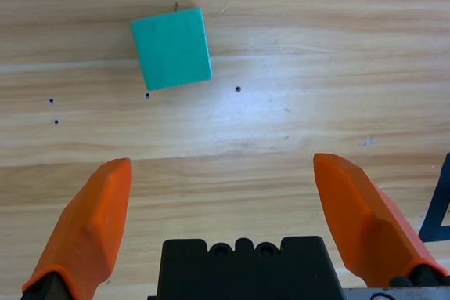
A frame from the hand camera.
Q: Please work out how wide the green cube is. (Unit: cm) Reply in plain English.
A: In reality, the green cube is 4.0 centimeters wide.
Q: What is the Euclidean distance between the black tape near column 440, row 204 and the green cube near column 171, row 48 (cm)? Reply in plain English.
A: The vector from the black tape to the green cube has a length of 29.4 centimeters.
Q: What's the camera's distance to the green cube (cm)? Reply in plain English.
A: The green cube is at a depth of 17.5 centimeters.
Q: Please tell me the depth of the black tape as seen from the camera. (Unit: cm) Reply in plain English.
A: The black tape appears at a camera distance of 29.3 centimeters.
